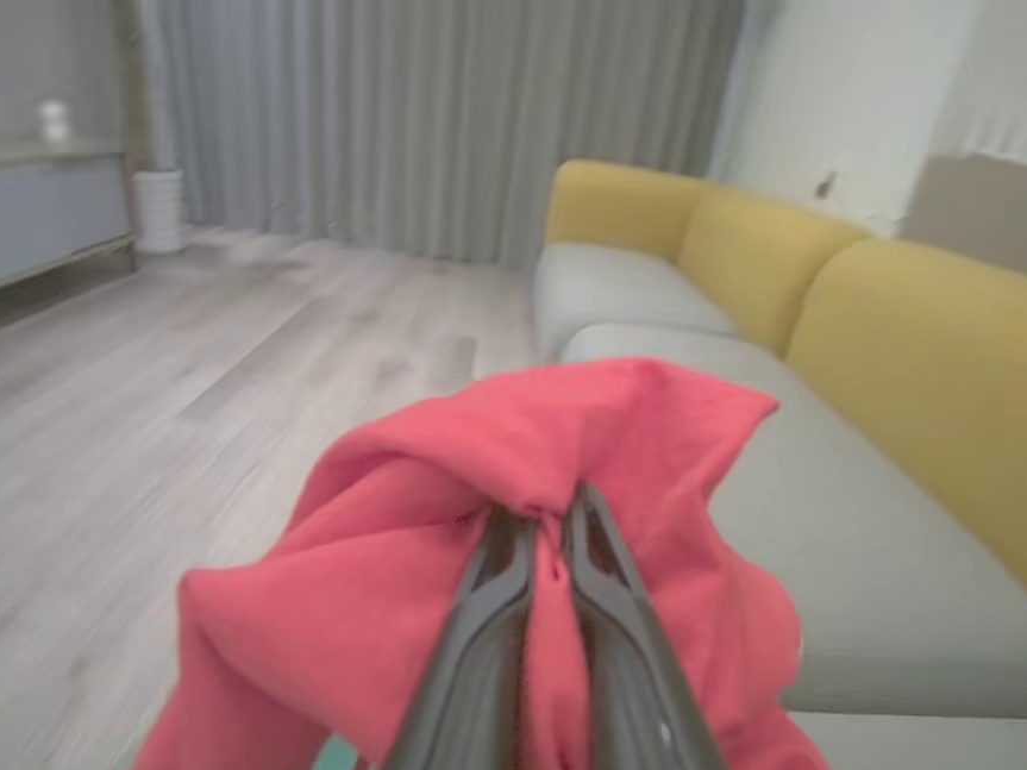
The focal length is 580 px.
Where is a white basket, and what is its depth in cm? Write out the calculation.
Position in the image: (158, 186)
Endpoints: (158, 172), (161, 253)
Size in pixels = √((161 - 158)² + (253 - 172)²) = 81 px
True size ≈ 34.1 cm
Distance from the camera = focal length × true size / size in pixels = 580 × 34.1 / 81 = 244.2 cm
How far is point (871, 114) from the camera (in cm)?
178.6
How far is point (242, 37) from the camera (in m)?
2.81
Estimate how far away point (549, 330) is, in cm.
175.5
